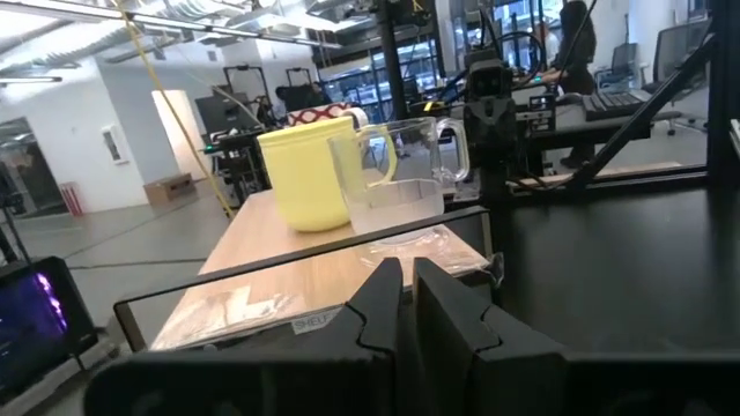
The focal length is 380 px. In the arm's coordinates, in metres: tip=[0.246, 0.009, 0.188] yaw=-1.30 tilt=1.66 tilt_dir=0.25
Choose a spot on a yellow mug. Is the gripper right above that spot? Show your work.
Yellow mug: at (303, 176)
Spot straight below the gripper: below the image
Offset right in the image ≈ -0.066 m
Offset up in the image ≈ 0.200 m
Image right, in the arm's axes = (cos(yaw), sin(yaw)) = (cos(-1.30), sin(-1.30)) = (0.267, -0.964)
Image up, in the arm's axes = (-sin(yaw), cos(yaw)) = (0.964, 0.267)
Move = offset right × image right + offset up × image up = -0.066 × (0.267, -0.964) + 0.200 × (0.964, 0.267) = (0.175, 0.117) m
Target = tip + move = (0.246, 0.009) + (0.175, 0.117) = (0.421, 0.126) m
Distance to move = √(0.175² + 0.117²) = 0.211 m
Lined up (within 0.02 m)? 0.211 ≥ 0.02, so no
